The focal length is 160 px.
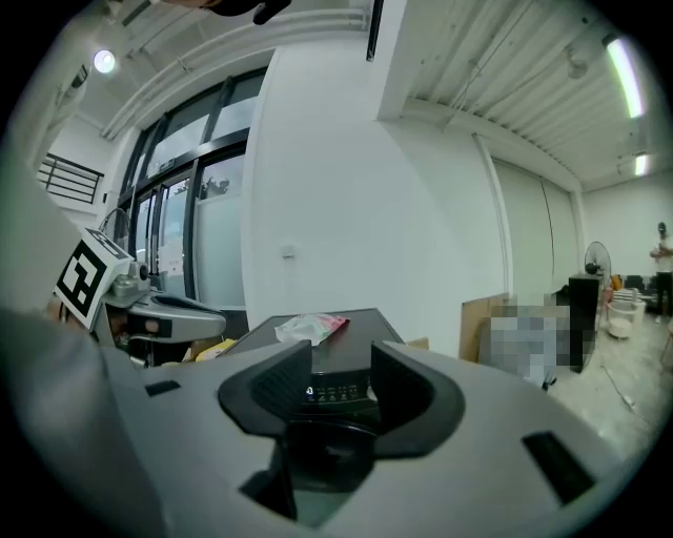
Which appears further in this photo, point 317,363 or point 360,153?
point 360,153

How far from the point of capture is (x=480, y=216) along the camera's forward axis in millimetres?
1112

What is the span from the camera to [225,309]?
56.18 inches

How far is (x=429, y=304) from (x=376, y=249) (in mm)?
595

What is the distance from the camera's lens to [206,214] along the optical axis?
4.762 ft

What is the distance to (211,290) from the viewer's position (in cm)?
143.0

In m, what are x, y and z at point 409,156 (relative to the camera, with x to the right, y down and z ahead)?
(0.580, -0.919, 1.110)

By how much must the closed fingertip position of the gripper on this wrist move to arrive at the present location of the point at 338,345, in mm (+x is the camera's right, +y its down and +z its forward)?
(-1, 203, 365)

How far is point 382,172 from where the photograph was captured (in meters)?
1.11

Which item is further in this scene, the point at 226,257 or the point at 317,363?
the point at 226,257

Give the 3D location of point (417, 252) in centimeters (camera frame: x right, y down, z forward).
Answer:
(57.9, -9.4, 110.9)

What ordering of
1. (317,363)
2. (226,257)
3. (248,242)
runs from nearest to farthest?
(317,363)
(248,242)
(226,257)

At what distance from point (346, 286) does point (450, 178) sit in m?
1.29

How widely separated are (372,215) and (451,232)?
66.9cm

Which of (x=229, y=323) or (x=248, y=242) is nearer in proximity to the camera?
(x=248, y=242)

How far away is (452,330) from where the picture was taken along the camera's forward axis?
1111 mm

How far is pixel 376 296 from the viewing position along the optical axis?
1.11 metres

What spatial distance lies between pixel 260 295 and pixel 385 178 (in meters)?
1.32

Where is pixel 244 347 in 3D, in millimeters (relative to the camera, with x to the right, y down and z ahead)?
(-336, 288, 466)

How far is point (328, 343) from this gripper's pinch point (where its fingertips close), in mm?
439

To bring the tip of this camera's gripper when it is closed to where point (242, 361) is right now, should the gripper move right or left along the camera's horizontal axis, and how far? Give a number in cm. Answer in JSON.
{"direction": "left", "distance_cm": 3.6}

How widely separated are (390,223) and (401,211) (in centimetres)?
12.8

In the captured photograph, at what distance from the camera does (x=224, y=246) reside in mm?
1427

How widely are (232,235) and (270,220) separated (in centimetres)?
65.5

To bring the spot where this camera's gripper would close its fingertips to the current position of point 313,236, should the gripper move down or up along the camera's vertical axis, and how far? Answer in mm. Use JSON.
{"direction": "up", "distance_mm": 256}

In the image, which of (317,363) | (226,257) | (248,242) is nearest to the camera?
(317,363)

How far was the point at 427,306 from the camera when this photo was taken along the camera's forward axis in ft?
3.64
